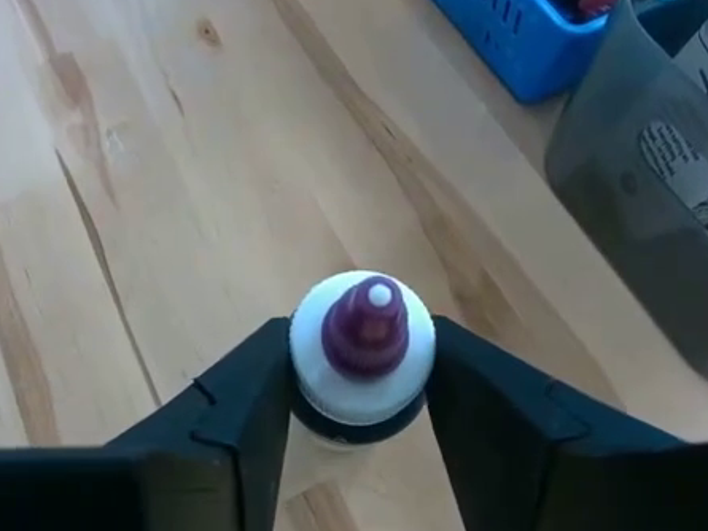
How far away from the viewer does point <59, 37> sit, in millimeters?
I'd estimate 235 millimeters.
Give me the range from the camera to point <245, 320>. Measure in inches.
Depth: 7.5 inches.
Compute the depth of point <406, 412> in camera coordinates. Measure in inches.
It's about 3.9 inches away.
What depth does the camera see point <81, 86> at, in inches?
8.9 inches from the camera.
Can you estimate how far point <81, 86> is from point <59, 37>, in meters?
Close to 0.034 meters.
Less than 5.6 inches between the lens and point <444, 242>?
No
